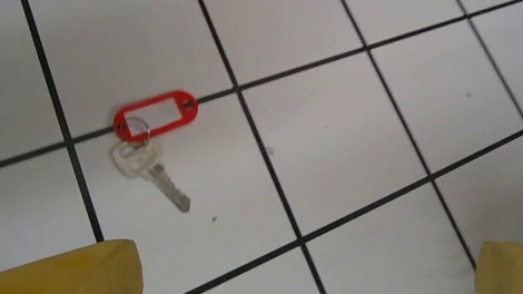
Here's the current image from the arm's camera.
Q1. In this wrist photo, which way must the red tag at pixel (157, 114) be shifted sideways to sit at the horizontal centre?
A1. Right

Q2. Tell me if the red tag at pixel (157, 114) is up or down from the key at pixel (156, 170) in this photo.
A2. Up

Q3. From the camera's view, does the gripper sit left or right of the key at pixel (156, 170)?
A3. Right

